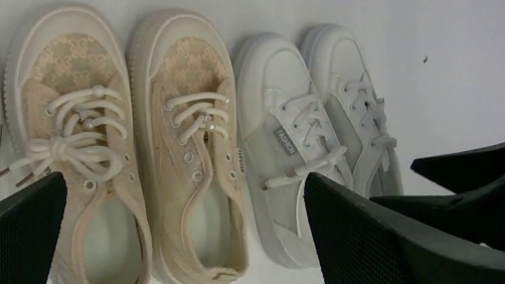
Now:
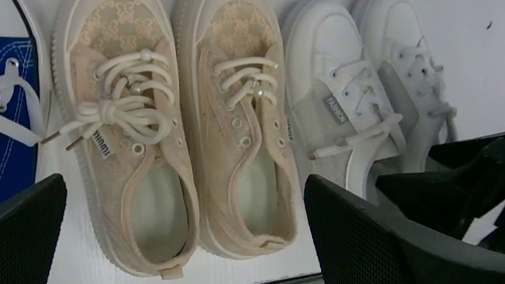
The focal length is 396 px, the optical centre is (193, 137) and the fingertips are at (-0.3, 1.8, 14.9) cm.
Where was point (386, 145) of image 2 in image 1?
[333, 175]
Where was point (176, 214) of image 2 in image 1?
[128, 250]
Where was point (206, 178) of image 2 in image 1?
[160, 211]
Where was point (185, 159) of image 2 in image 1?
[137, 194]
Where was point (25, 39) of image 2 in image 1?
out of view
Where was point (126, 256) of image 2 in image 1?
out of view
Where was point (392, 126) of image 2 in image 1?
[338, 157]
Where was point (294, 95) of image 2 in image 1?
[246, 127]
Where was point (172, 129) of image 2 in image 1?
[124, 165]
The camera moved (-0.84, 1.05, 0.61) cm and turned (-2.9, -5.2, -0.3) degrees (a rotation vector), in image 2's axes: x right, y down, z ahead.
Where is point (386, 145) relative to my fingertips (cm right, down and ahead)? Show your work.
In image 1: (333, 175)
Lens distortion: small, but there's too little parallax to triangulate reliably
Depth ≈ 33.8 cm
Right of the camera ≈ 16.7 cm
Down from the camera ≈ 0.7 cm
From the fingertips = (right, down, depth) - fingertips = (16.7, 0.7, 33.8) - (-0.3, 1.8, 14.9) = (17.0, -1.1, 18.9) cm
Is that point where the fingertips would close? no
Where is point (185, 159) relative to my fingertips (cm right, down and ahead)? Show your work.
In image 1: (137, 194)
Lens distortion: small
Corrected for the turn = (137, 194) rotated by (2.9, 5.2, 0.3) degrees = (173, 173)
Shift in y = 173 - 159 = 14 px
Pixels from centre = 173 - 137 = 36 px
Depth = (focal length × move down - pixels from centre × move ahead) / shift = (396 × 1.05 - 36 × 0.61) / 14 = (415.8 - 21.96) / 14 = 393.84 / 14 = 28.1 cm
Right of the camera = (x - centre x) × depth / focal length = (185 - 193) × 28.1 / 396 = -0.6 cm
Down from the camera = (y - centre y) × depth / focal length = (159 - 137) × 28.1 / 396 = 1.6 cm
From the fingertips = (right, down, depth) - fingertips = (-0.6, 1.6, 28.1) - (-0.3, 1.8, 14.9) = (-0.3, -0.2, 13.2) cm
Is that point where the fingertips would close? no
